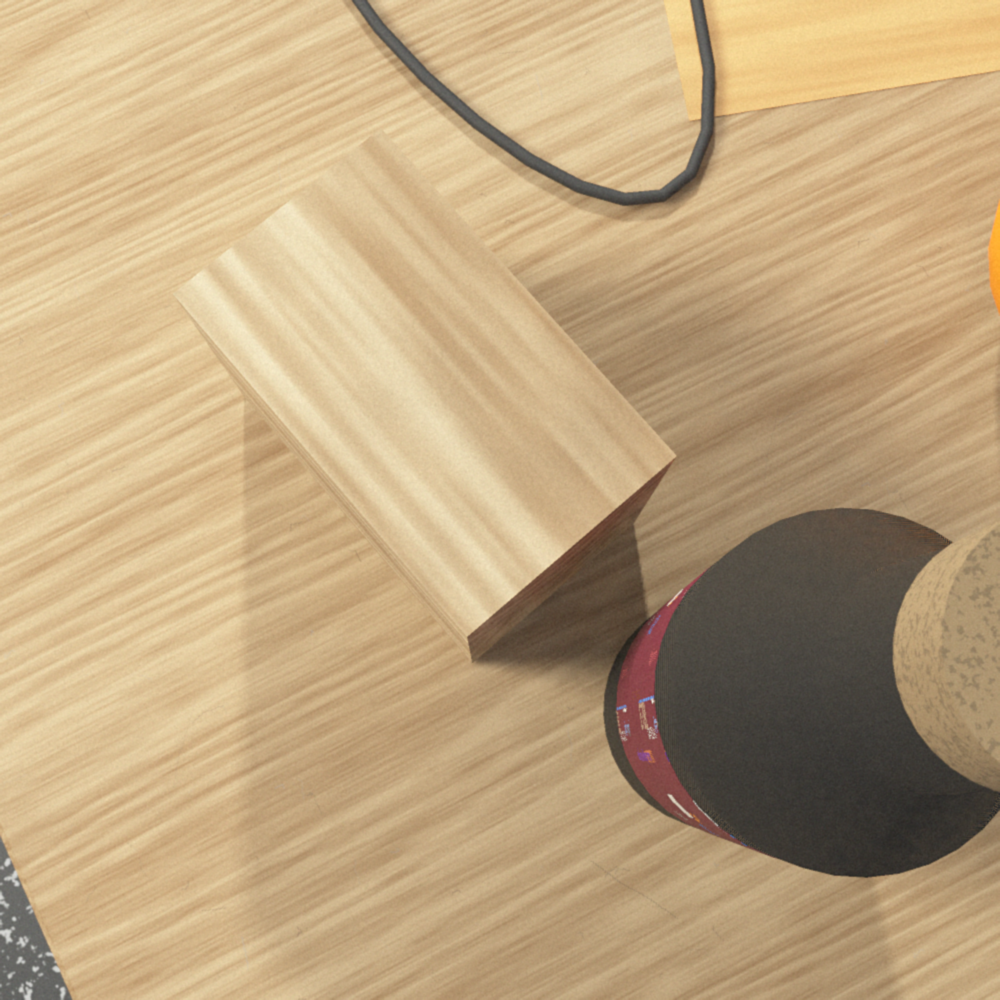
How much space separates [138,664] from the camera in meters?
0.368

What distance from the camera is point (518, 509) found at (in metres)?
0.287

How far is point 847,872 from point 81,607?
0.730 feet

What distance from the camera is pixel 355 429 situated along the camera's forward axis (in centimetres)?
29.0

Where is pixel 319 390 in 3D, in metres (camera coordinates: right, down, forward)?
(-0.037, -0.023, 0.291)

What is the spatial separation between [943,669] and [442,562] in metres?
0.156

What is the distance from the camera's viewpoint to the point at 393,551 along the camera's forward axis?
0.287m

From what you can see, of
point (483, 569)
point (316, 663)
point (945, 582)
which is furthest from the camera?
point (316, 663)

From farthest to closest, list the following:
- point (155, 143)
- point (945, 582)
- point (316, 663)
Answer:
point (155, 143), point (316, 663), point (945, 582)

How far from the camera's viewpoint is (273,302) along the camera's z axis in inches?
11.59

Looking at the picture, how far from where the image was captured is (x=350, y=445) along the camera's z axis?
0.289 metres

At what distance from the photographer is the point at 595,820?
0.362 metres

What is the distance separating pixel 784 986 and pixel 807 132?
0.751 ft

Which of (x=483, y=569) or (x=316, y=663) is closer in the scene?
(x=483, y=569)

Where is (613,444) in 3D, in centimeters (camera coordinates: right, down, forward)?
(2.3, -1.1, 29.0)

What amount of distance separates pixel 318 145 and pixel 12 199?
0.281 ft

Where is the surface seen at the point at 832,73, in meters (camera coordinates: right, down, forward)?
(0.094, -0.120, 0.398)

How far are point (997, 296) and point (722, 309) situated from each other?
71mm

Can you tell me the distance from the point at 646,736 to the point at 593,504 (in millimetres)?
48

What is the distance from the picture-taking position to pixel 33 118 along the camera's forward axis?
39.4 centimetres

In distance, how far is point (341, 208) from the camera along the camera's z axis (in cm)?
29.8

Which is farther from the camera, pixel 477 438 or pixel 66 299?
pixel 66 299

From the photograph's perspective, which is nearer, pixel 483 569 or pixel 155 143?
pixel 483 569
